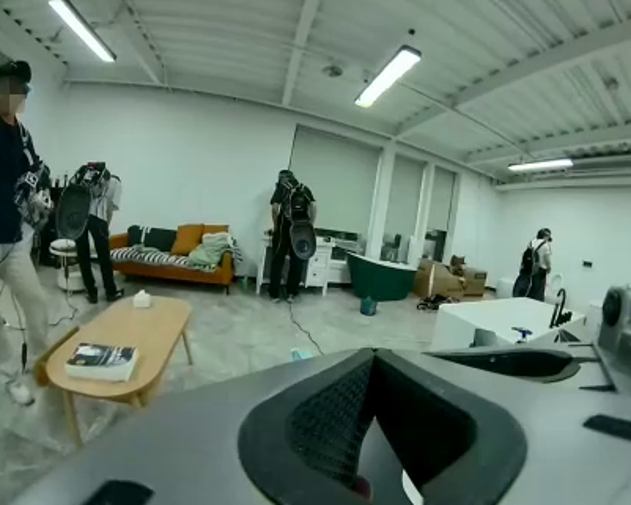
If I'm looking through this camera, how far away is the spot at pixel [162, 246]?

roughly 3.24 m

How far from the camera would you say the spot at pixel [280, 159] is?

roughly 3.45 m

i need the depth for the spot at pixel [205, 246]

roughly 3.03 m

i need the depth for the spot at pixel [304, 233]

roughly 2.69 m

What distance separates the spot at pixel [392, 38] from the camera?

roughly 1.58 m

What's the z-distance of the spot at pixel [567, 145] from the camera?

roughly 1.89 m

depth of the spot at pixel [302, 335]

roughly 2.19 m

